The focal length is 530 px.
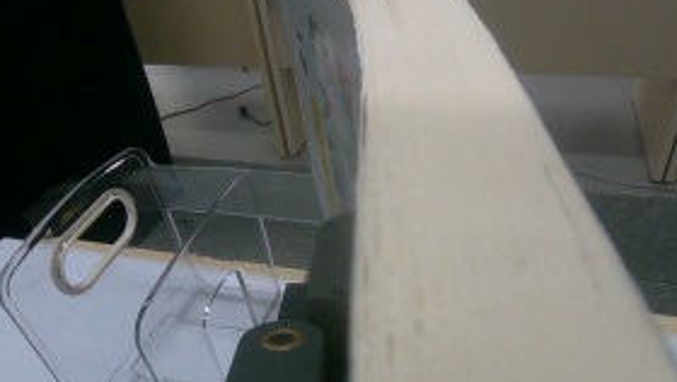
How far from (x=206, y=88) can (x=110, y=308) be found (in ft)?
6.93

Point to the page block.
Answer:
(477,255)

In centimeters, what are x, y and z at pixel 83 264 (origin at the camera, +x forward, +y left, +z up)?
(34.9, 16.7, -4.9)

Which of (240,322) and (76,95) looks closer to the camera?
(240,322)

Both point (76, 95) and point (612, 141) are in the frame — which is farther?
point (612, 141)

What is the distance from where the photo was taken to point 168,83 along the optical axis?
2458mm

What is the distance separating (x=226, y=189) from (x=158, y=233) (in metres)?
0.08

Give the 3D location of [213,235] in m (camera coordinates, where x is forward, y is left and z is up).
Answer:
(0.427, 0.100, -0.036)

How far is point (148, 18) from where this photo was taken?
5.554ft

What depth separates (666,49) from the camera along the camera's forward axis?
4.253 ft

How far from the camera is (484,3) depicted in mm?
1362

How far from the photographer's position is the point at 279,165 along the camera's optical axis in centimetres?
179.3

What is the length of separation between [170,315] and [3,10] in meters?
1.33

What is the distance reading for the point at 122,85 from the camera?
146.1 cm

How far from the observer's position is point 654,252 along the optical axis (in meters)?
1.28

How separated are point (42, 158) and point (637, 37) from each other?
1.66 meters

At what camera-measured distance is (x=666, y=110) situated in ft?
4.69

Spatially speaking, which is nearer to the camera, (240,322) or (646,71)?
(240,322)
